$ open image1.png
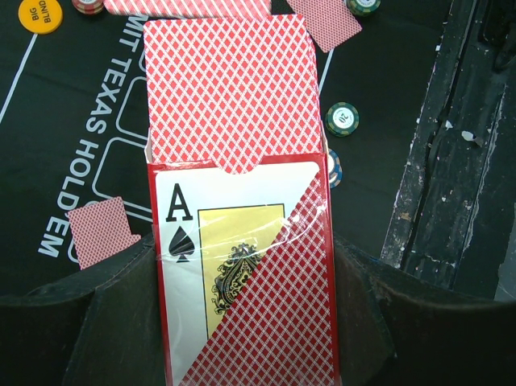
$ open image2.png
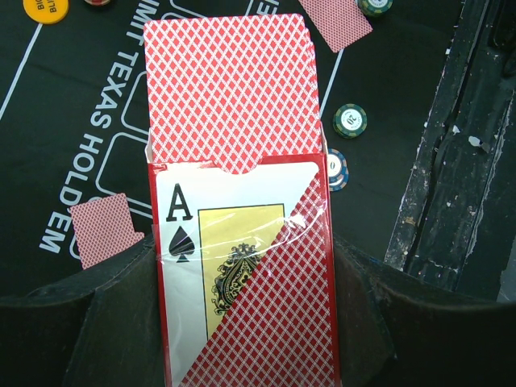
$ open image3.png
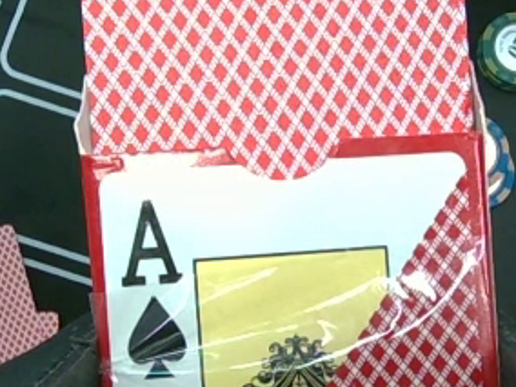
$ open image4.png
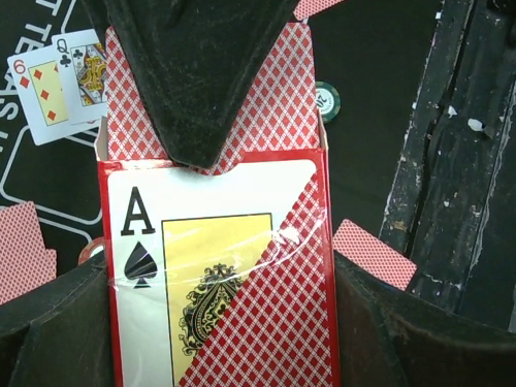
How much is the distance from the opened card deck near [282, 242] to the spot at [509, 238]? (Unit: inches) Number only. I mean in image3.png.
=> 11.5
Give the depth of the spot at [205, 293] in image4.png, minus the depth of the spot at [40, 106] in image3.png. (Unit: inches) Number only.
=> -10.8
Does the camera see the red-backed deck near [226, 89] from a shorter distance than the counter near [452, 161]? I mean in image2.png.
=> Yes
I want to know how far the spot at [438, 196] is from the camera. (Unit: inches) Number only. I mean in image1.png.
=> 15.7
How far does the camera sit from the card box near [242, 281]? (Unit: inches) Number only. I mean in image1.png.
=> 4.3
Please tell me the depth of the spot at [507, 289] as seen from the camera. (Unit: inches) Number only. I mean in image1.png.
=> 15.4
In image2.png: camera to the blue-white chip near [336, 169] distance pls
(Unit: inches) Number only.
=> 14.6
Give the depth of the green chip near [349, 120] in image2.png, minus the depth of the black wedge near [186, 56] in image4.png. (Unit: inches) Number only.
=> 11.3
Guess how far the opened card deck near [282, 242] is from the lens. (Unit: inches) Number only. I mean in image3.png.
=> 4.4
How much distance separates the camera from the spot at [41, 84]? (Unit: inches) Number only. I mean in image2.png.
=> 14.1
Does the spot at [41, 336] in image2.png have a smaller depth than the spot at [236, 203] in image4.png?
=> Yes
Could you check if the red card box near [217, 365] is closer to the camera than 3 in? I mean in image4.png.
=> No
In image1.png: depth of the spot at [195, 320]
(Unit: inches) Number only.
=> 2.3
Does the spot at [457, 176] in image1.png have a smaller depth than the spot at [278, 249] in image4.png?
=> No
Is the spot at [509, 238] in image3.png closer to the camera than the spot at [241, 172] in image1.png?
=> No
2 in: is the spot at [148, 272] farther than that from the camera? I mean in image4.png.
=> Yes
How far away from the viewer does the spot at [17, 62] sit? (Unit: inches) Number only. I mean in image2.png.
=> 14.0
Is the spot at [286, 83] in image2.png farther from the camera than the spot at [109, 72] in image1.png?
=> No
